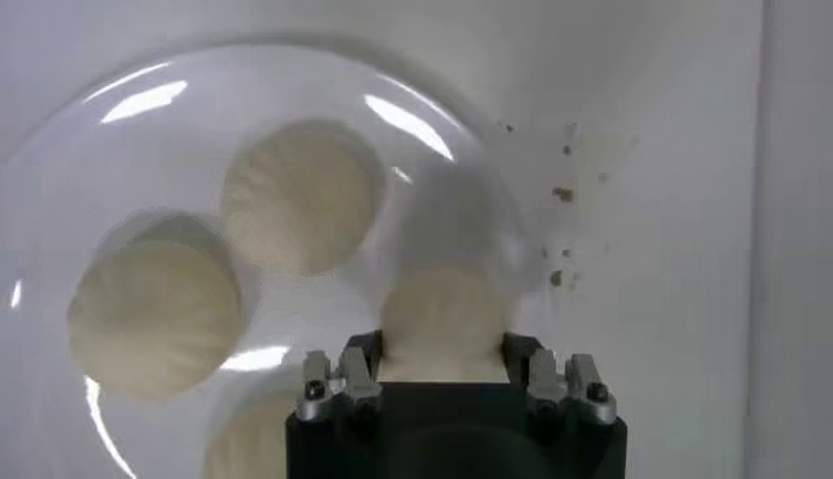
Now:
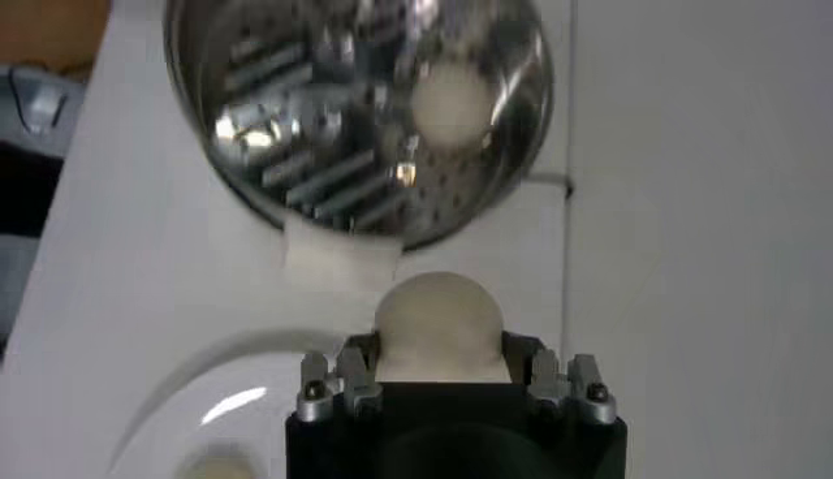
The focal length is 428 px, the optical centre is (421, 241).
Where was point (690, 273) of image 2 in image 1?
out of view
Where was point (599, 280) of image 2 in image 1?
out of view
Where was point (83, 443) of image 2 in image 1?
out of view
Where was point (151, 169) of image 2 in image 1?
out of view
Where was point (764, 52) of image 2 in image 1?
out of view
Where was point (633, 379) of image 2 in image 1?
out of view
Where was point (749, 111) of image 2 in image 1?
out of view
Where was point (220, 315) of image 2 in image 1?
out of view
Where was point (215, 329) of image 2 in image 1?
out of view
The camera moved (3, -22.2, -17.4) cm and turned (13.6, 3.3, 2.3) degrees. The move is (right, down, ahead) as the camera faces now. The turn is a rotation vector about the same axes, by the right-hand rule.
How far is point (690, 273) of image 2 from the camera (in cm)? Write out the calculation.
In image 1: out of view, so can't triangulate
Depth ≈ 41.3 cm
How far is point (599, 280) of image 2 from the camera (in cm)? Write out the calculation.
In image 1: out of view, so can't triangulate
Depth ≈ 43.6 cm
